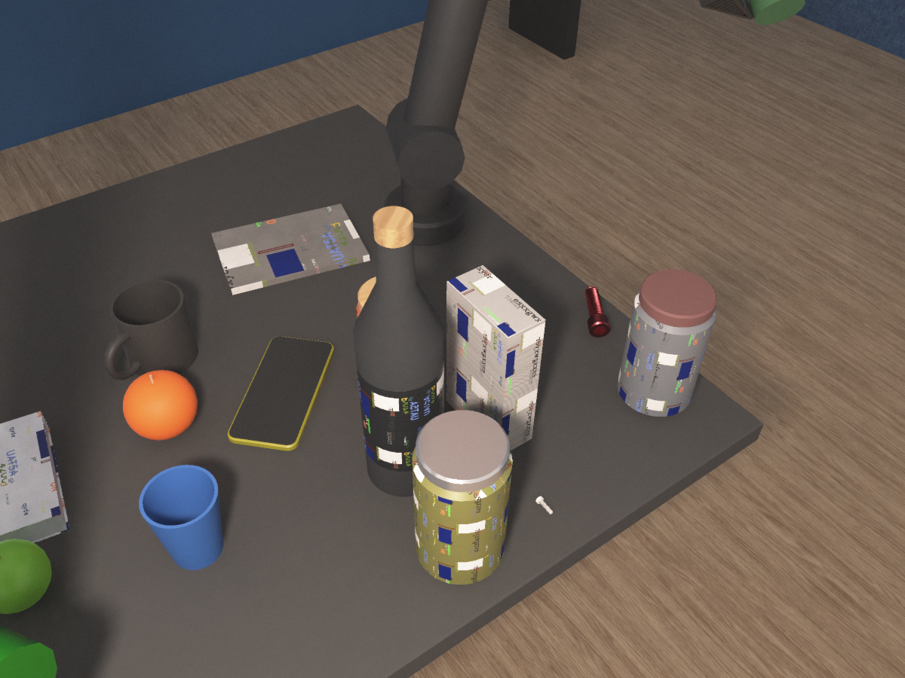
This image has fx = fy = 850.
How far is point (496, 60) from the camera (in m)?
3.440
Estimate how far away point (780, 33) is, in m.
3.643
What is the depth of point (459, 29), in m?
0.923
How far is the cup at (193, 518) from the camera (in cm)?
77.3
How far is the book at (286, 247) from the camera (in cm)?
107.3
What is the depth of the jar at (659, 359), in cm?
89.0
